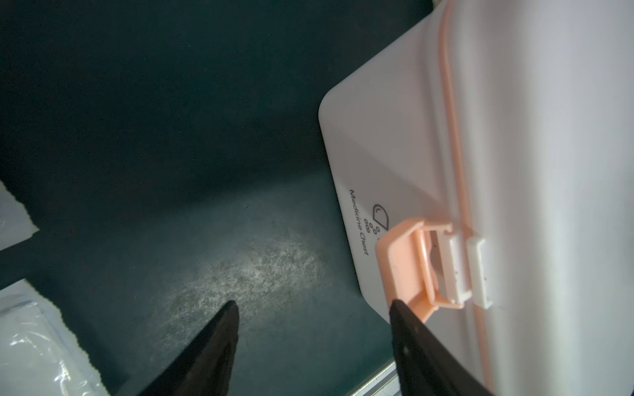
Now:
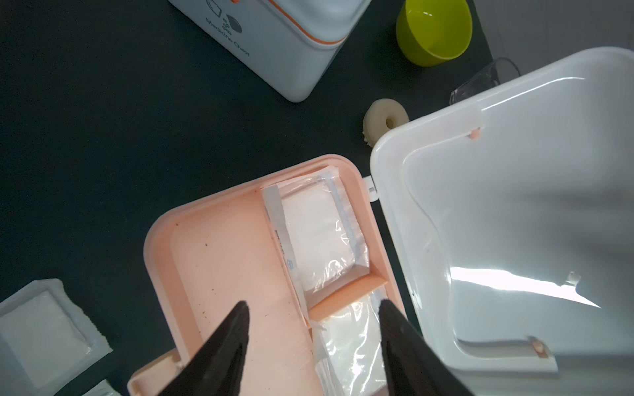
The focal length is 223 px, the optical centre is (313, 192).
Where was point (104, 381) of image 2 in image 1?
[19, 278]
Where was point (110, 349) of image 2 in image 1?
[32, 227]
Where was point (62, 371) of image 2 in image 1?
out of view
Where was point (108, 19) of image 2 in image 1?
out of view
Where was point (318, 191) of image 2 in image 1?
out of view
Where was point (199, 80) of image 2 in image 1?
out of view
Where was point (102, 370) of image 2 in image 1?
[14, 260]
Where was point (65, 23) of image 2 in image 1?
out of view
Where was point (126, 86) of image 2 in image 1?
out of view
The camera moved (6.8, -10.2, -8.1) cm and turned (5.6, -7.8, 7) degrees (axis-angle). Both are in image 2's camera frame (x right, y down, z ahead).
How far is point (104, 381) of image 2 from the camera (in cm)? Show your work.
In image 1: (19, 278)
Lens distortion: small, but non-square pixels can throw off triangulation
Depth by eye ≈ 22.9 cm
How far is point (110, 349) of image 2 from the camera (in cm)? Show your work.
In image 1: (32, 227)
Lens distortion: small, but non-square pixels can throw off triangulation
Depth by eye ≈ 23.1 cm
